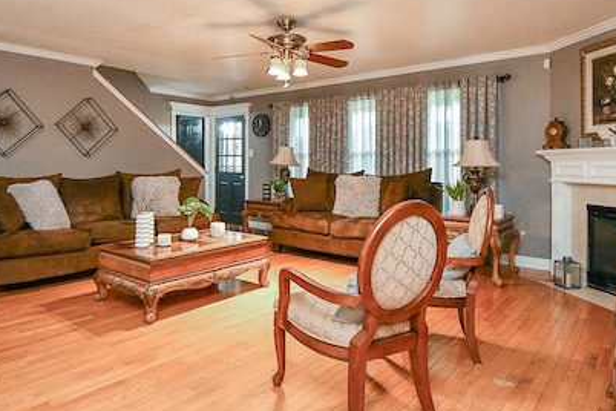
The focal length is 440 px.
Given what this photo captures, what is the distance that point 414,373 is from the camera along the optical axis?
85.3 inches

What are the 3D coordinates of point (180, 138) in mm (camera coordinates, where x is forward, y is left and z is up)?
(7973, 2411, 1255)

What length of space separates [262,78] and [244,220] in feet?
7.06

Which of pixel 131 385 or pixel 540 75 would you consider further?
pixel 540 75

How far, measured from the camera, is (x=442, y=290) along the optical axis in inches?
106

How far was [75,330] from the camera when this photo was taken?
2.98 m

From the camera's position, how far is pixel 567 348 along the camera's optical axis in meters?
3.05

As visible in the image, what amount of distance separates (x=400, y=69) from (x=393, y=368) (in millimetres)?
4279

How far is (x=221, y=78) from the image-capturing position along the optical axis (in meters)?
6.40

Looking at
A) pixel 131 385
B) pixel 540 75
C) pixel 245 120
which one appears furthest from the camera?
pixel 245 120

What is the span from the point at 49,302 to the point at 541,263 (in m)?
4.89

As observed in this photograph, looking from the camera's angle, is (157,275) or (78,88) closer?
(157,275)

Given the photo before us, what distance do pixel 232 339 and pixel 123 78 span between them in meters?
5.17

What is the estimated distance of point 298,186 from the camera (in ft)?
19.3

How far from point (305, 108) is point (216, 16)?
11.0 feet

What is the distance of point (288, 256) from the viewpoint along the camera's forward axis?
5.64m

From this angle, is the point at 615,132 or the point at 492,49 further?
the point at 492,49

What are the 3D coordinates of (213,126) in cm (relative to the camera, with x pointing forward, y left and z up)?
(821, 183, 152)

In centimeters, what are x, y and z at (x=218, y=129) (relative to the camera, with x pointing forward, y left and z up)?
(821, 173, 146)

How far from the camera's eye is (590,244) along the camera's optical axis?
456 centimetres

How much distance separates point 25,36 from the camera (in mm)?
4070

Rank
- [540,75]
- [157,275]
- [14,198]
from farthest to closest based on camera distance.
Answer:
[540,75] > [14,198] > [157,275]

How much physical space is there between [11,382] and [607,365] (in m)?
3.26
